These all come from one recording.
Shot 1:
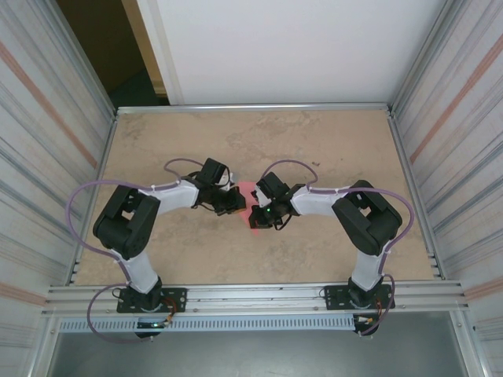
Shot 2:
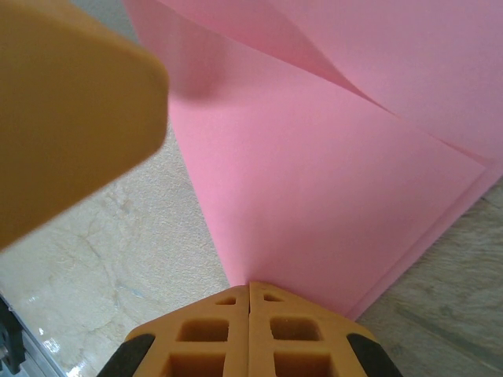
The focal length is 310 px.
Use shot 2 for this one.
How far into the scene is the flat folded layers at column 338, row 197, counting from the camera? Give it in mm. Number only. 68
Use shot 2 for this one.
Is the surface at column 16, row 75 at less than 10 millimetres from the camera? No
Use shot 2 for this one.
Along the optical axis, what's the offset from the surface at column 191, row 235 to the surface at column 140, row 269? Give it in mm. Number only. 24
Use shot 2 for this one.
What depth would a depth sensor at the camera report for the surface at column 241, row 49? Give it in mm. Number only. 73
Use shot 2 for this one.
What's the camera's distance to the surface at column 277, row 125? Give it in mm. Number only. 72
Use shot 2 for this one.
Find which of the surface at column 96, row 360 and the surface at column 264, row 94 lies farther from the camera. surface at column 96, row 360
